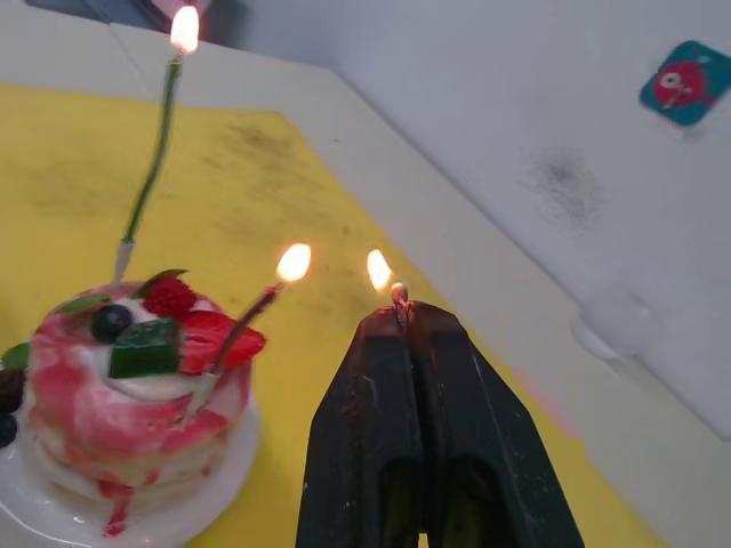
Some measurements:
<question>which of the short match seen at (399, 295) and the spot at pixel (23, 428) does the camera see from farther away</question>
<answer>The spot at pixel (23, 428)</answer>
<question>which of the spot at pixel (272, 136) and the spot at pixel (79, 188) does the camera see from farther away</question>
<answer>The spot at pixel (272, 136)</answer>
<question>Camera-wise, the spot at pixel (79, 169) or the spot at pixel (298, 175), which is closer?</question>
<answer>The spot at pixel (79, 169)</answer>
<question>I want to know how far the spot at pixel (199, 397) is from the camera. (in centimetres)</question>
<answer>16.6 centimetres</answer>
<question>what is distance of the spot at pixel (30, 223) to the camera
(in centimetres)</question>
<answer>28.1 centimetres</answer>
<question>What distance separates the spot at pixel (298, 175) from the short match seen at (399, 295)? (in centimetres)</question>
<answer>39.6 centimetres</answer>
